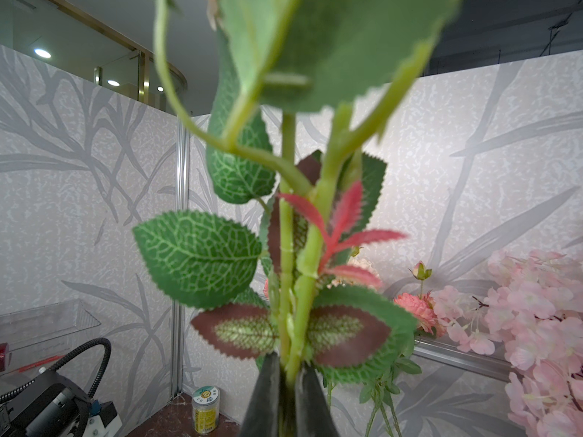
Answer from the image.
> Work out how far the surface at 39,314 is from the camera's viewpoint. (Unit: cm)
58.1 centimeters
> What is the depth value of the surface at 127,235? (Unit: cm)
75.6 centimeters
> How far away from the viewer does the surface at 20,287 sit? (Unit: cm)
55.1 centimeters
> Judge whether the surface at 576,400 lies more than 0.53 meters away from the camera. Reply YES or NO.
NO
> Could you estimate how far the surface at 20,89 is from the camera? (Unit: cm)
52.9 centimeters
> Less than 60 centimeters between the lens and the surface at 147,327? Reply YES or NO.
NO
